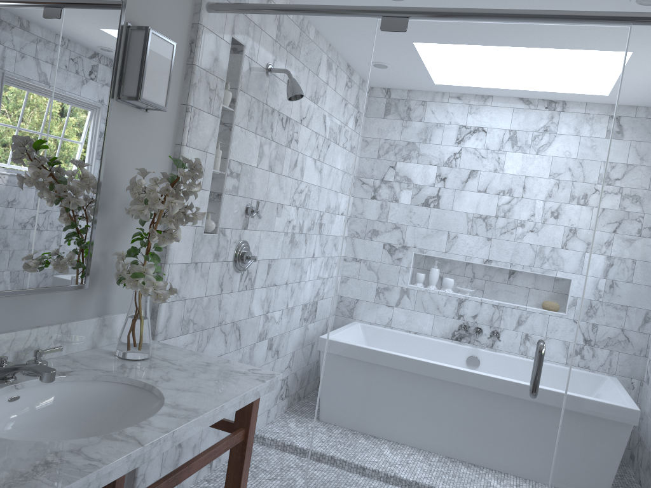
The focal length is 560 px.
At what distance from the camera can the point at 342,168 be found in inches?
261

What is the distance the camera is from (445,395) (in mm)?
4825

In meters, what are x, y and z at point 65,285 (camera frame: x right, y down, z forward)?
(-0.84, 0.13, 1.81)

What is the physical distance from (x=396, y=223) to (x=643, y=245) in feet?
8.41

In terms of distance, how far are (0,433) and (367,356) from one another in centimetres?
389

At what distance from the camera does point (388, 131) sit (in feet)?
22.9

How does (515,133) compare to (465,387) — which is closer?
(465,387)

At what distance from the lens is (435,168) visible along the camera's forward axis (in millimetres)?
6604

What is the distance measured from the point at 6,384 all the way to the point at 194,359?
652mm

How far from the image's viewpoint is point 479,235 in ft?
20.1

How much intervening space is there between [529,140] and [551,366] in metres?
2.60

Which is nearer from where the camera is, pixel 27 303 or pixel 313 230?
pixel 27 303

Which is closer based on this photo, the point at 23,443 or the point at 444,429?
the point at 23,443

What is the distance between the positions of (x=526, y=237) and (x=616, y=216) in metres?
0.96

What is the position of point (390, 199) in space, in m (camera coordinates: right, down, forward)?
(0.76, -0.52, 6.59)

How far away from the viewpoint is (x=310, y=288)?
5.82m

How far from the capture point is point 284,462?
4.63m

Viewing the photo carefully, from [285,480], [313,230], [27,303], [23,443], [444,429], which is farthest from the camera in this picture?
[313,230]

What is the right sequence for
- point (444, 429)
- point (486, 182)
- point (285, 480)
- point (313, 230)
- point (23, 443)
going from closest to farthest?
point (23, 443)
point (285, 480)
point (444, 429)
point (313, 230)
point (486, 182)

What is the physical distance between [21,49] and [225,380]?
1.15 m

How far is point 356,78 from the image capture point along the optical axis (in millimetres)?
7054

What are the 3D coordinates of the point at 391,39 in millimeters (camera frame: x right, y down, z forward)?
(758, -2341, 6437)

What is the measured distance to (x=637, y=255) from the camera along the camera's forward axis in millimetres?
5786
